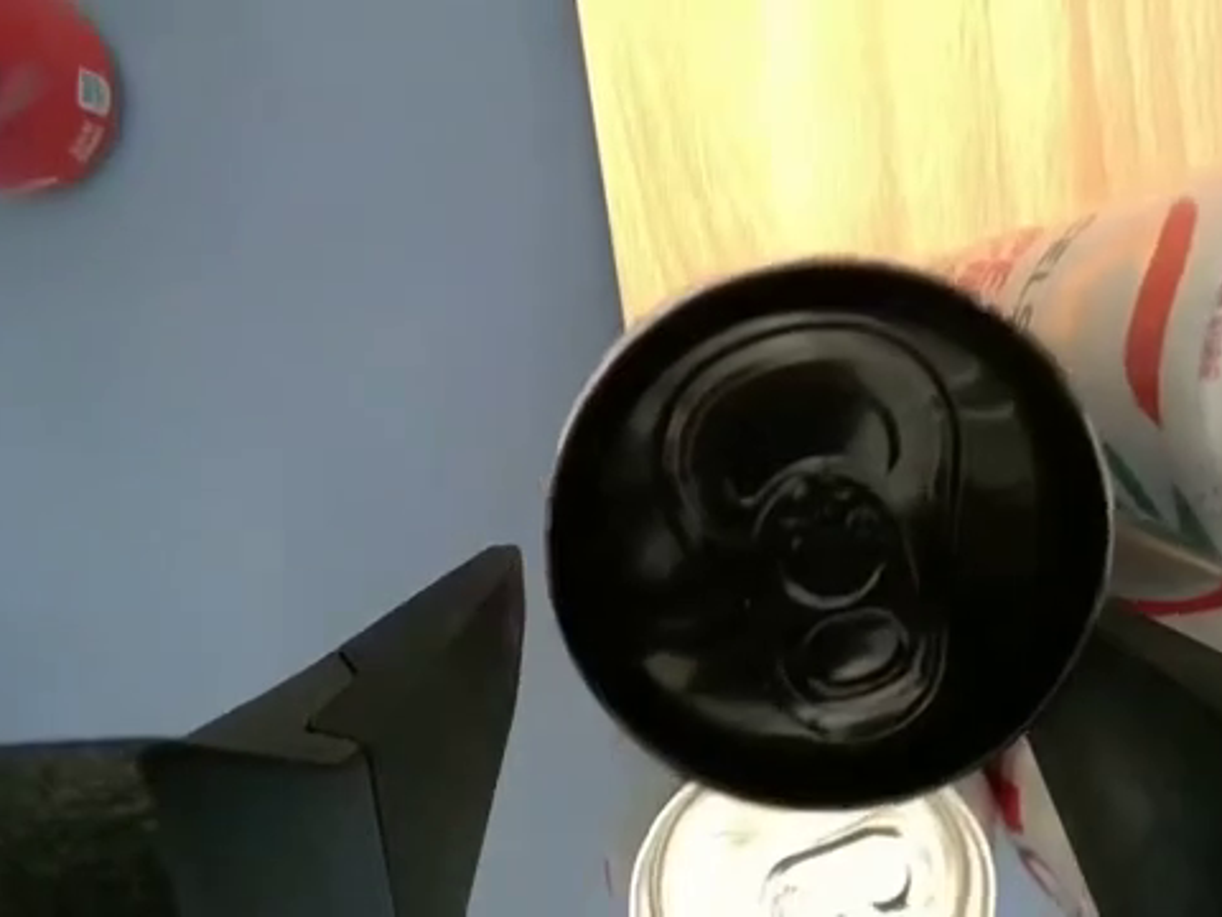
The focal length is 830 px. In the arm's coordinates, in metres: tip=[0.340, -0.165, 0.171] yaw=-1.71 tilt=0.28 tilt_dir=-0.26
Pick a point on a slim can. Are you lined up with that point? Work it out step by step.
Slim can: pixel (737, 857)
Going straight down, the gripper lands at: (778, 603)
Gap right in the picture ≈ -0.004 m
Gap up in the picture ≈ -0.042 m
Picture right, in the arm's axes = (cos(yaw), sin(yaw)) = (cos(-1.71), sin(-1.71)) = (-0.139, -0.990)
Picture up, in the arm's axes = (-sin(yaw), cos(yaw)) = (0.990, -0.139)
Move = gap right · picture right + gap up · picture up = -0.004 · (-0.139, -0.990) + (-0.042) · (0.990, -0.139) = (-0.041, 0.010) m
Target = tip + move = (0.340, -0.165) + (-0.041, 0.010) = (0.299, -0.155) m
Length of the move = √((-0.041)² + 0.010²) = 0.042 m
Lined up (within 0.02 m)? 0.042 ≥ 0.02, so no
